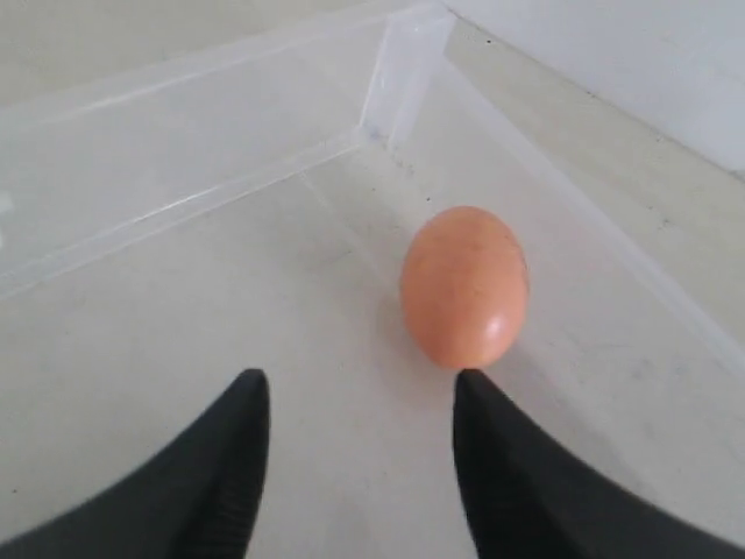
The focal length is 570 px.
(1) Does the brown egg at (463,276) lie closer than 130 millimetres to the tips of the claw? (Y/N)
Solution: Y
